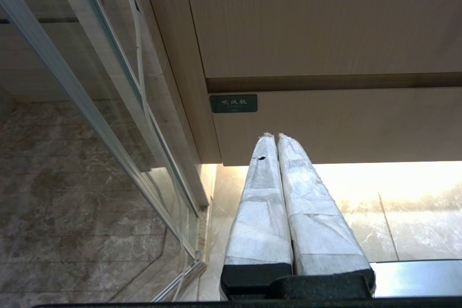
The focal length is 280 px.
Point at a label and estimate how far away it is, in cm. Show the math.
Location: (233, 103)
Opposite edges: (210, 104), (257, 102)
Size in pixels = √((257 − 210)² + (104 − 102)²) = 47 px
Real size ≈ 10.1 cm
Depth = focal length × real size ÷ size in pixels = 280 × 10.1 ÷ 47 = 60.2 cm
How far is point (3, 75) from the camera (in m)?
1.088
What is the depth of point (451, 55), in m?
0.502
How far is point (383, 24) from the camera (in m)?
0.452
